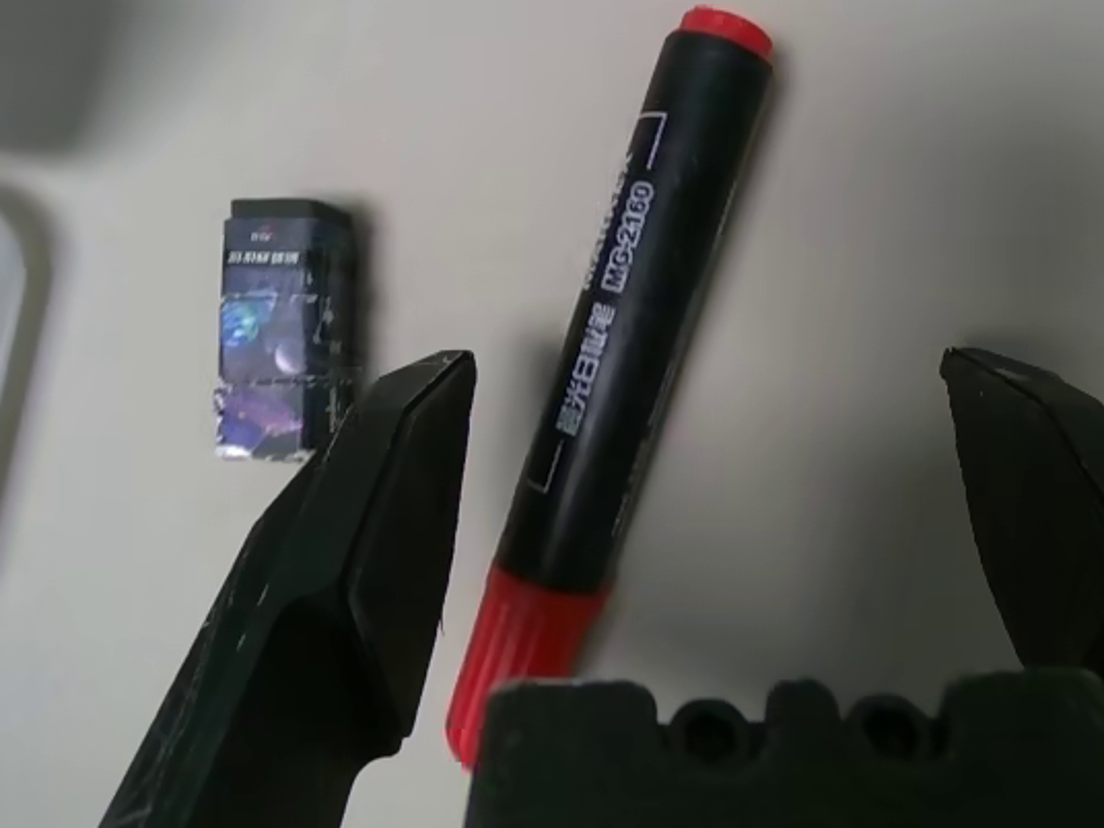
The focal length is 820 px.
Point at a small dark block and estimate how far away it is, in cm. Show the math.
Pixel: (285, 332)
Opposite edges: (285, 460), (298, 200)
Span in the image = √((298 - 285)² + (460 - 200)²) = 260 px
Physical span ≈ 4.2 cm
Depth = focal length × physical span / span in the image = 820 × 4.2 / 260 = 13.2 cm
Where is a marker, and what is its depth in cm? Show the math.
Pixel: (641, 314)
Opposite edges: (557, 377), (668, 414)
Span in the image = √((668 - 557)² + (414 - 377)²) = 117 px
Physical span ≈ 1.9 cm
Depth = focal length × physical span / span in the image = 820 × 1.9 / 117 = 13.3 cm
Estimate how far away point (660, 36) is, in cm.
13.7
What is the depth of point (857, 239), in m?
0.132
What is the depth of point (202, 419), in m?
0.142
